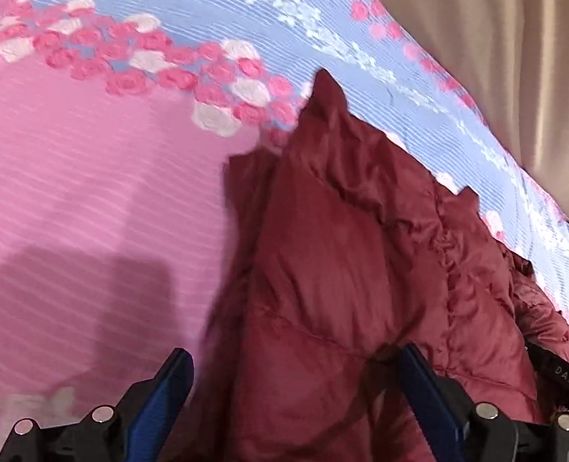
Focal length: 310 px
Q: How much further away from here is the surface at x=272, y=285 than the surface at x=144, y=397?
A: 4.3 centimeters
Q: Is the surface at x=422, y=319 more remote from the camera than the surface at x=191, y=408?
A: yes
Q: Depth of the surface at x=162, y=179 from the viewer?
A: 15.6 centimeters
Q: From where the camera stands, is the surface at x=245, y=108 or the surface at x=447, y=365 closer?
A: the surface at x=447, y=365
